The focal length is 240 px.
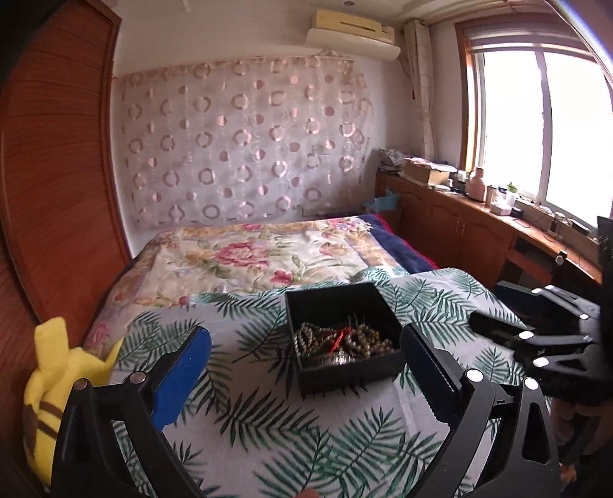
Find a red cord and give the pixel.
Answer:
[337,339]

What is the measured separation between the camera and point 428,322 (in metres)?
0.328

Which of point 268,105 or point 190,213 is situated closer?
point 268,105

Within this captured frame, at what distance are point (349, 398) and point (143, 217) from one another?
2.244 meters

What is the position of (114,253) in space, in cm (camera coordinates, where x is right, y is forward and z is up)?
(-96.3, 89.4, 3.5)

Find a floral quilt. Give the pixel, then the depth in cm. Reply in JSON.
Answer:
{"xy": [238, 257], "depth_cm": 109.8}

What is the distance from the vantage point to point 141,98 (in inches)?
50.03

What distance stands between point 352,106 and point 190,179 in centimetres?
158.1

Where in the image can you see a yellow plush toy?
[58,383]

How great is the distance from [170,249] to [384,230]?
122.6 centimetres

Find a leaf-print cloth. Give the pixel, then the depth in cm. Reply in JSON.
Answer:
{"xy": [268, 421], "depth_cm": 20.3}

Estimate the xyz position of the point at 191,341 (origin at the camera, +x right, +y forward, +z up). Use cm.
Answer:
(-5.1, 9.1, -3.6)

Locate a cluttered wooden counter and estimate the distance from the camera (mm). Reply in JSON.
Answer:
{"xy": [479, 215], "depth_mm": 1131}

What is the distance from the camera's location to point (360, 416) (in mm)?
208

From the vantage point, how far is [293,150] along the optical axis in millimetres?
1891

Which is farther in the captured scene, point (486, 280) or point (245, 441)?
point (486, 280)

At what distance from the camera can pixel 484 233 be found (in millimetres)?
1117

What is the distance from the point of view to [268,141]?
1803mm

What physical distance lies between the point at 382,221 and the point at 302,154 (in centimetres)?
96.9

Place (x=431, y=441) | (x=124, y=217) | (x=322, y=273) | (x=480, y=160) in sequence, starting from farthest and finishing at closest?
1. (x=124, y=217)
2. (x=480, y=160)
3. (x=322, y=273)
4. (x=431, y=441)

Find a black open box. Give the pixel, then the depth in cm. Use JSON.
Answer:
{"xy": [330, 297], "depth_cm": 32.1}

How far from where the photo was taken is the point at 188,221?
1.926 metres

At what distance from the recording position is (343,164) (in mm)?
2035
